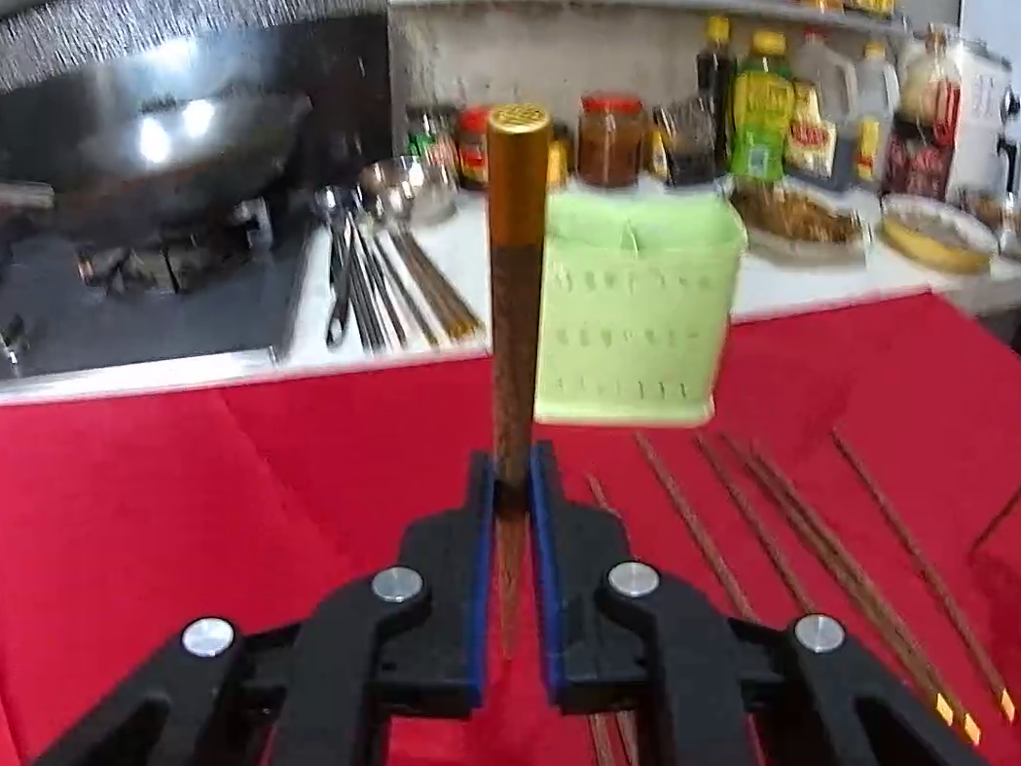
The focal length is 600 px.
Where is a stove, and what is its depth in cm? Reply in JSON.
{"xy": [32, 310], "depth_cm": 53.6}
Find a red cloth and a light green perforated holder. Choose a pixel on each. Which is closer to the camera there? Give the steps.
Red cloth: pixel (81, 529), depth ≈ 30.5 cm
Light green perforated holder: pixel (638, 275), depth ≈ 35.4 cm
Depths: 30.5 < 35.4
Closer to the camera: red cloth
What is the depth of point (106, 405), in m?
0.413
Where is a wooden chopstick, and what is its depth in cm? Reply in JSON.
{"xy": [897, 526], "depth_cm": 30.5}
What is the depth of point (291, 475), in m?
0.364
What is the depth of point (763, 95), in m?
0.806
